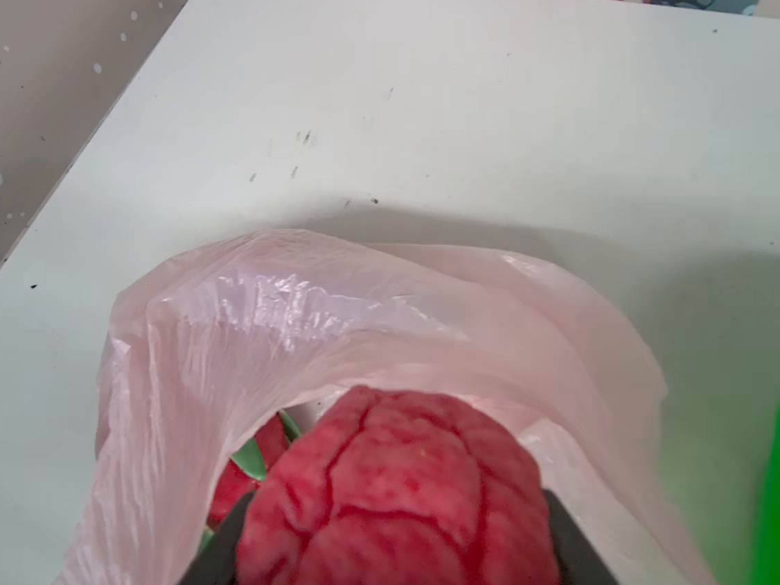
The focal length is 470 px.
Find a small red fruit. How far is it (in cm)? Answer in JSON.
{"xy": [382, 488], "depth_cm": 7.1}
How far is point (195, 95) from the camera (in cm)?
49.1
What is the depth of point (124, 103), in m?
0.505
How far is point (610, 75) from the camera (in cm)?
41.2
